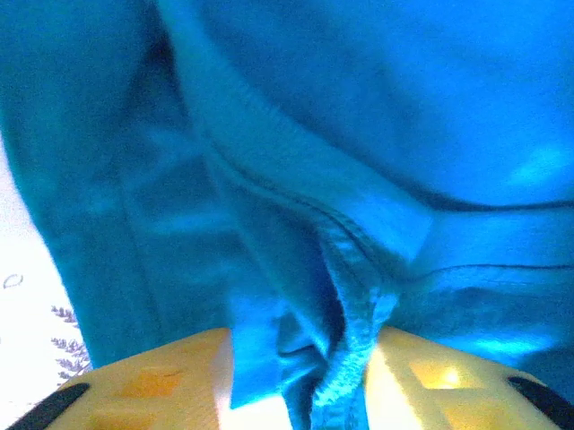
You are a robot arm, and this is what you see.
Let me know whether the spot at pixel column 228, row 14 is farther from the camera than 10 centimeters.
nope
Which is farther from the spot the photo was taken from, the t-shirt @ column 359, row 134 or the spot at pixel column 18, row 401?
spot at pixel column 18, row 401
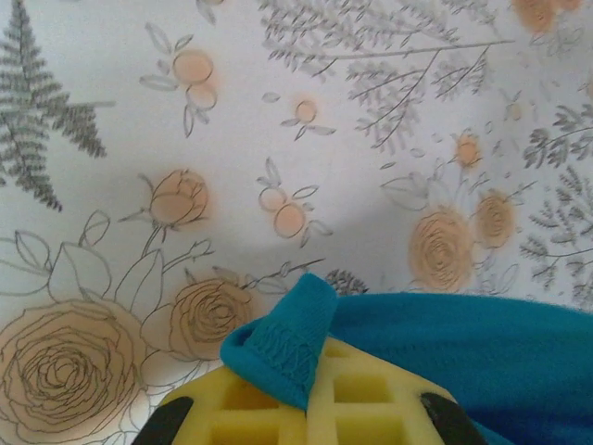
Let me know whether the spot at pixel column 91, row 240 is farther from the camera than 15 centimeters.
nope
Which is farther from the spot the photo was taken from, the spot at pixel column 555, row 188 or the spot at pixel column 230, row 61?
spot at pixel column 555, row 188
